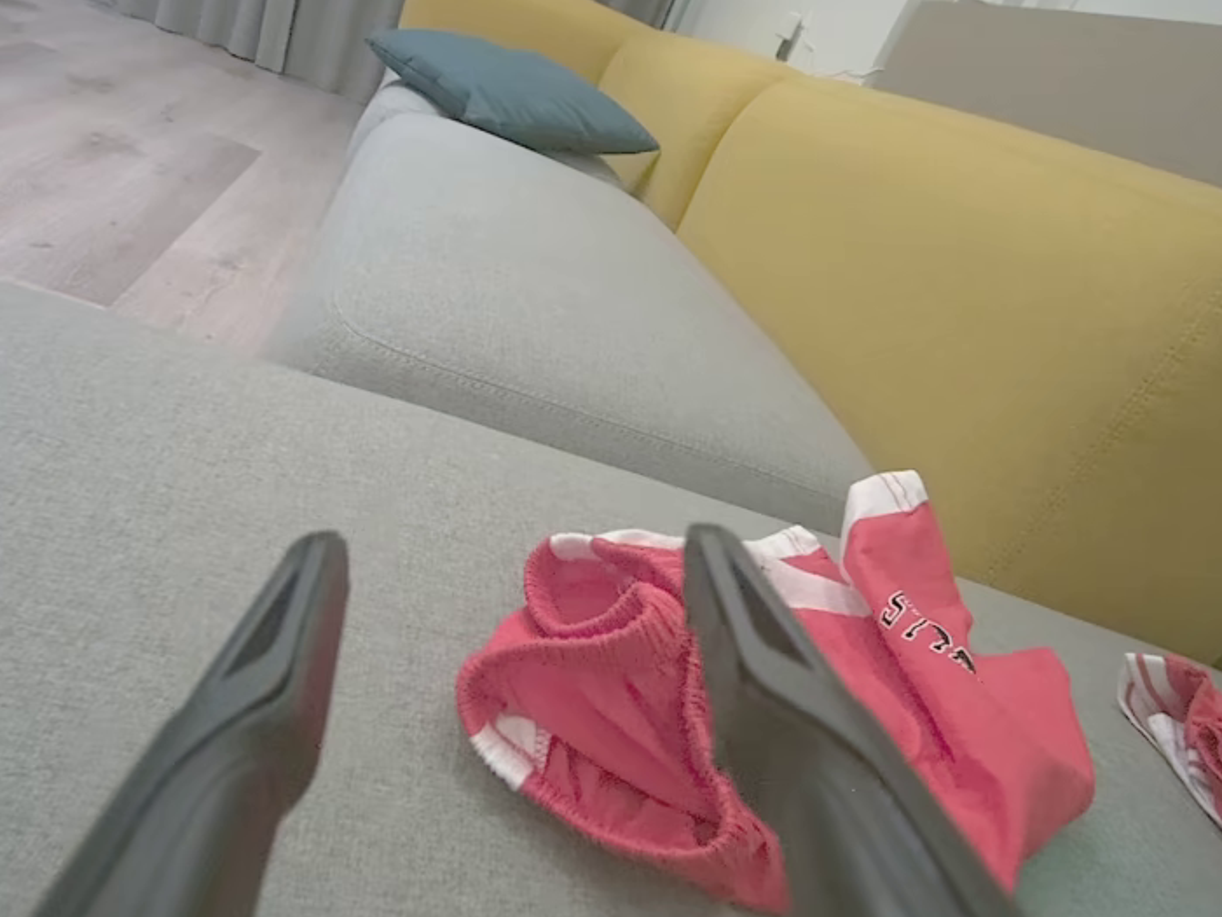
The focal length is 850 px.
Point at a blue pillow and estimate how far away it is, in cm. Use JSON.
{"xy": [498, 88], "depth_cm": 161.0}
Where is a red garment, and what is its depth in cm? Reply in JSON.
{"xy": [583, 708], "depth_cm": 25.3}
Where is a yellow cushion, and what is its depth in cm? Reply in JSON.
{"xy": [1095, 341], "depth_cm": 67.1}
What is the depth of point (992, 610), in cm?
51.9
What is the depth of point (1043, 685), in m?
0.363
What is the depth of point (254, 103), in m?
2.732
